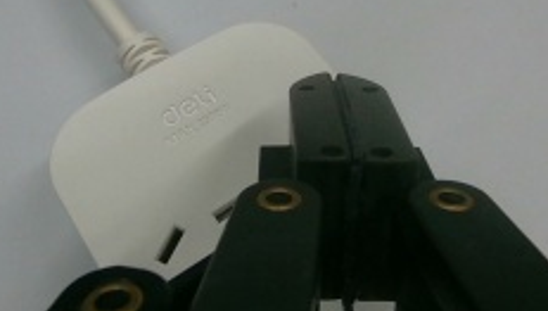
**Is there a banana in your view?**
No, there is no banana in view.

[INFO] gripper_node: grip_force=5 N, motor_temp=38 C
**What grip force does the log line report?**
The log line reports a grip force of 5 N.

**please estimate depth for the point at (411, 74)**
~16.1 cm

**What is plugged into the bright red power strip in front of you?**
The power strip is white, not red.

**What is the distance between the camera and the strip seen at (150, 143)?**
~11.5 cm

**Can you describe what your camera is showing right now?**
Your dark gripper, with brass-coloured rings at its joints, is in front of a white power strip with a cable, on a plain pale surface.

